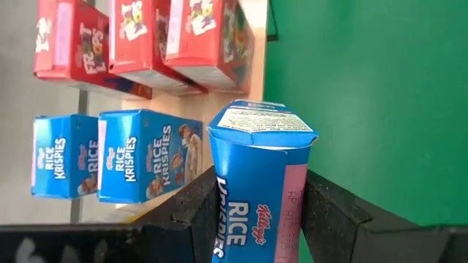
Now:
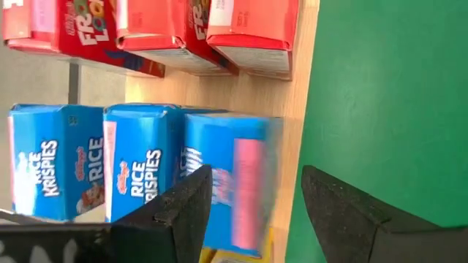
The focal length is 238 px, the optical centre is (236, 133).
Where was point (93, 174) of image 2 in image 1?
[91, 168]
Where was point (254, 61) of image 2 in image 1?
[205, 77]
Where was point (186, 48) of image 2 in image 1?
[153, 69]
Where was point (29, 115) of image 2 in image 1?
[47, 120]
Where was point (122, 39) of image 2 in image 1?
[112, 66]
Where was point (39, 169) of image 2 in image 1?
[52, 158]
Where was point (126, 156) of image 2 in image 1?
[113, 143]
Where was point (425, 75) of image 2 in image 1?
[373, 88]
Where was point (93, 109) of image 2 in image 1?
[93, 118]
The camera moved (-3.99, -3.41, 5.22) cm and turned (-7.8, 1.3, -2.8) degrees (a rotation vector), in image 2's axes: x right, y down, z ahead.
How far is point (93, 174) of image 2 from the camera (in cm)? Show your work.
Match in image 1: (91, 168)
Lens distortion: small
Without the rotation = (91, 168) rotated by (7.8, -1.3, 2.8) degrees = (84, 128)
Parallax in y = 128 - 174 = -46 px
Pixels from centre = 128 - 133 = -5 px
Depth = (focal length * move down - pixels from centre * move ahead) / parallax = (238 * (-3.41) - (-5) * 5.22) / (-46) = (-811.58 - (-26.1)) / (-46) = -785.48 / (-46) = 17.1 cm
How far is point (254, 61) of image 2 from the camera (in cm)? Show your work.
Match in image 1: (205, 77)
Lens distortion: small
Without the rotation = (205, 77) rotated by (7.8, -1.3, 2.8) degrees = (202, 40)
Parallax in x = 202 - 254 = -52 px
Pixels from centre = 202 - 236 = -34 px
Depth = (focal length * move right - pixels from centre * move ahead) / parallax = (238 * (-3.99) - (-34) * 5.22) / (-52) = (-949.62 - (-177.48)) / (-52) = -772.14 / (-52) = 14.8 cm
